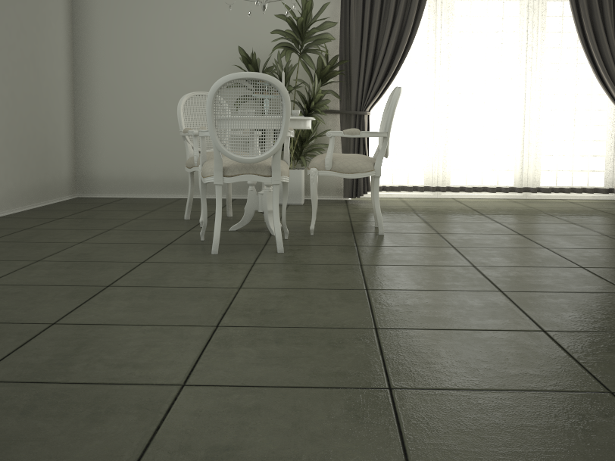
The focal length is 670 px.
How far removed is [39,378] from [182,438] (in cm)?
62

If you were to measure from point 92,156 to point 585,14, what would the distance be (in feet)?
17.7

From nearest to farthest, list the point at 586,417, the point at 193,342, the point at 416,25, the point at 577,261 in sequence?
the point at 586,417, the point at 193,342, the point at 577,261, the point at 416,25

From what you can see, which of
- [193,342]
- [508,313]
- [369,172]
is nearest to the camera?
[193,342]

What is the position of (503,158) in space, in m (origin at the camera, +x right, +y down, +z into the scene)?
(2.10, -0.77, 7.13)

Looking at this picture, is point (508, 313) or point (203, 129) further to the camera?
point (203, 129)

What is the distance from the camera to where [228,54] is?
280 inches

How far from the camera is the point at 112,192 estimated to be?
7.36 meters

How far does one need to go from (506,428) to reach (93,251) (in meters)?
2.98

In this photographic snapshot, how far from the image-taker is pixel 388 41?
6.86 meters

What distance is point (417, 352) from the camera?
87.5 inches

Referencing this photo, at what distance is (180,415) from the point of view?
173cm

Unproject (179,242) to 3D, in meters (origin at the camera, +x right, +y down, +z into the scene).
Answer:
(-0.84, 0.08, 4.38)

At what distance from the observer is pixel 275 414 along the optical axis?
5.70ft

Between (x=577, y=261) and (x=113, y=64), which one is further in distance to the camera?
(x=113, y=64)

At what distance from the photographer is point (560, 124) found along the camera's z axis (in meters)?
7.03

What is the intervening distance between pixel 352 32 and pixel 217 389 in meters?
5.53

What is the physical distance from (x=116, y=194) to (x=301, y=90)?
234cm

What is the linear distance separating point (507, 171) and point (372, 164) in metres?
2.89

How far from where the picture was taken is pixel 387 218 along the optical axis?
5.69 meters

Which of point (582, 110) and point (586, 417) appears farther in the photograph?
point (582, 110)

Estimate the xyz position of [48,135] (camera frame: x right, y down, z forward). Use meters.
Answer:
(-2.57, -0.95, 6.60)

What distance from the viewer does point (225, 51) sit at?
23.3 feet
